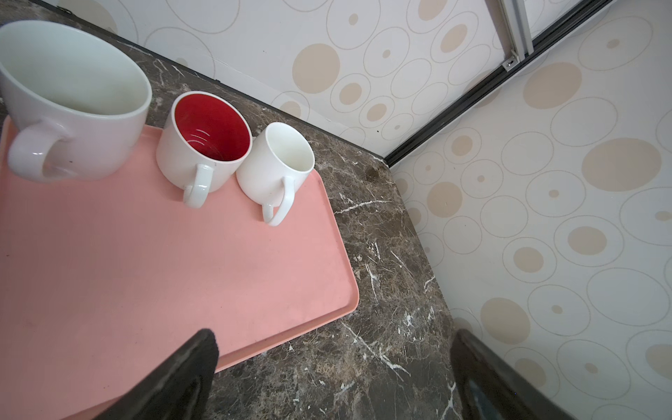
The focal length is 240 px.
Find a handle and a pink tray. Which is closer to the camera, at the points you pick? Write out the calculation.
Handle: at (197, 191), depth ≈ 24.2 cm
Pink tray: at (124, 270), depth ≈ 21.8 cm
Comparison: 21.8 < 24.2
Closer to the camera: pink tray
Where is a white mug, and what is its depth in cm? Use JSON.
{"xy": [75, 88], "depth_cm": 20.2}
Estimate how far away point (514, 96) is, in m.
0.62
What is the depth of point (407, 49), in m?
0.52
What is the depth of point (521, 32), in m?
0.52
